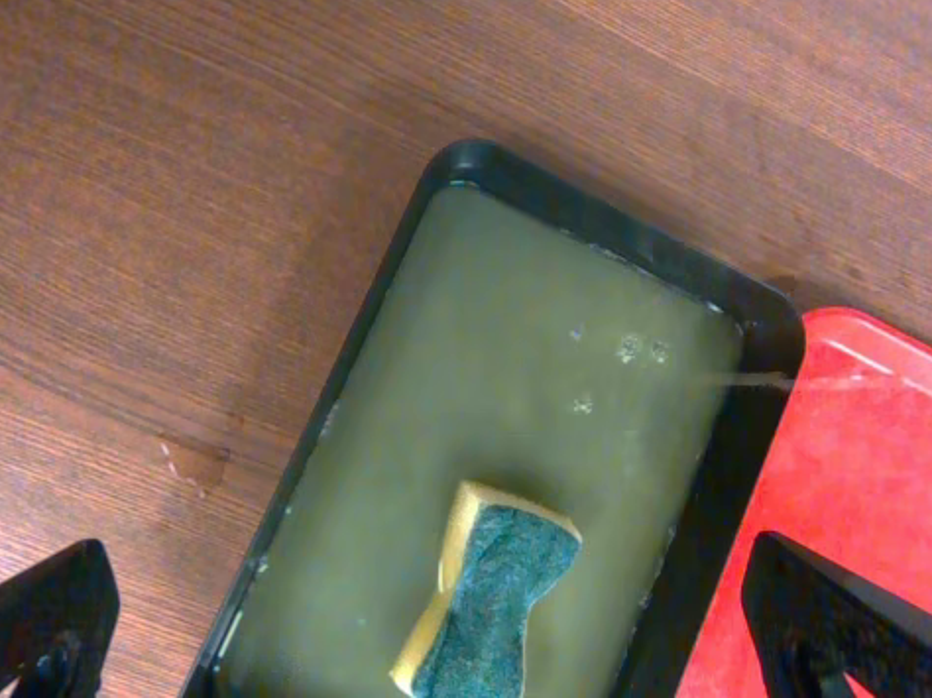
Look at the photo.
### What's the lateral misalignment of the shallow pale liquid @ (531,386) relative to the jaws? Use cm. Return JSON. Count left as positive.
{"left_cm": -5}

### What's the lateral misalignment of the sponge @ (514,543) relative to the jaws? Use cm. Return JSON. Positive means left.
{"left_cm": -3}

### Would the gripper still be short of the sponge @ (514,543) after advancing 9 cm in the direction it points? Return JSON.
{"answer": true}

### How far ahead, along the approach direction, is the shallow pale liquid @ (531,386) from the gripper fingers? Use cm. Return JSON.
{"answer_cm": 20}

